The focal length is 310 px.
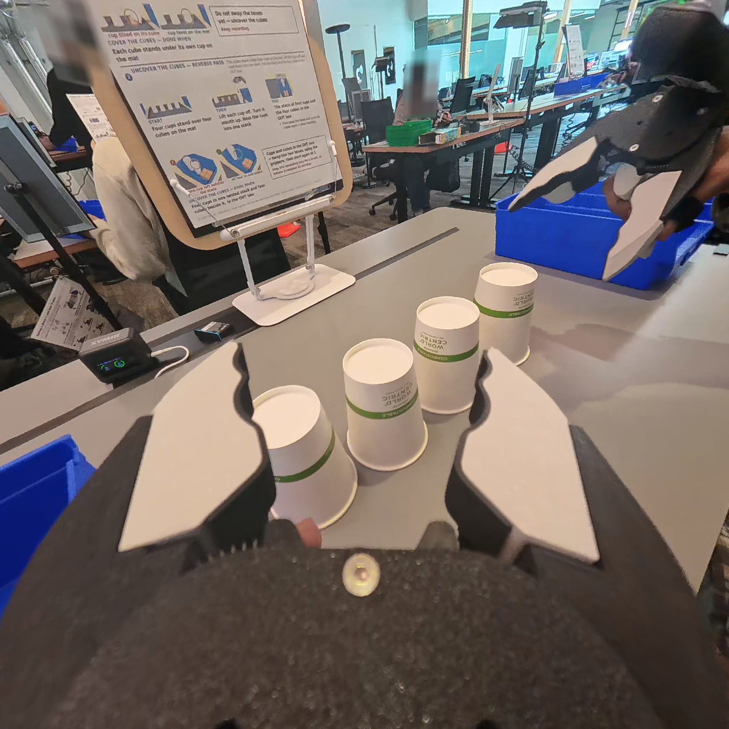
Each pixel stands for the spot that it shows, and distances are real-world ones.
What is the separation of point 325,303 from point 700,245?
709 mm

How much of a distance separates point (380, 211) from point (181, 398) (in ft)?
12.899

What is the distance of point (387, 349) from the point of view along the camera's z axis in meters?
0.284

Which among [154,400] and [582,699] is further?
[154,400]

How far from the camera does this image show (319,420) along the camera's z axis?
0.760 ft

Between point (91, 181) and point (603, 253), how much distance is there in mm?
3592

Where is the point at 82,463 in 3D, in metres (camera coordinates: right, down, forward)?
(-0.233, 0.082, 0.253)

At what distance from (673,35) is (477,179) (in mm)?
3457

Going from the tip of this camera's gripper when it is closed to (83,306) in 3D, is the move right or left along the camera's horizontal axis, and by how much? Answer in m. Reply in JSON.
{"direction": "left", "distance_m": 1.252}

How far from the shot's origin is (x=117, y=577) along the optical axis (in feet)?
0.169

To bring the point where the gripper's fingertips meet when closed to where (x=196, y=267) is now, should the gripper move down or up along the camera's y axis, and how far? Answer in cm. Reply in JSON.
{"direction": "up", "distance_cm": 38.4}

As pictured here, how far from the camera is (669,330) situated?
40.9cm

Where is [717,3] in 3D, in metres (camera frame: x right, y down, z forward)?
(1.618, -1.652, 1.402)

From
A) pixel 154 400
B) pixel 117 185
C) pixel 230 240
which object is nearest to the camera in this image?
pixel 154 400

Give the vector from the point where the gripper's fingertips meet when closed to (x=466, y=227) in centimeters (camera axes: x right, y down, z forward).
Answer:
(26.7, -34.7, 65.4)

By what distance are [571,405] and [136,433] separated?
0.390m

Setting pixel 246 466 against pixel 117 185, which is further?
pixel 117 185

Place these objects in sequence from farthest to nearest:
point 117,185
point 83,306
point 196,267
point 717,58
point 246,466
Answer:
point 83,306
point 196,267
point 117,185
point 717,58
point 246,466

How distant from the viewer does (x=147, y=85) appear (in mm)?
369

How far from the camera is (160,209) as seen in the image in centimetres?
41.4

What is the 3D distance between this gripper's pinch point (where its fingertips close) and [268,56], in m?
0.540

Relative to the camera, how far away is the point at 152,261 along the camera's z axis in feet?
3.680

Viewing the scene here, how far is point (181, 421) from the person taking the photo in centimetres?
8.2

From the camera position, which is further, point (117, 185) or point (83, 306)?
point (83, 306)

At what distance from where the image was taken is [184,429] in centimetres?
7.9

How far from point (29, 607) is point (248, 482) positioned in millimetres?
35

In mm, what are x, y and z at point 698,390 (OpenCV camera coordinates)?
(364, 28, 334)
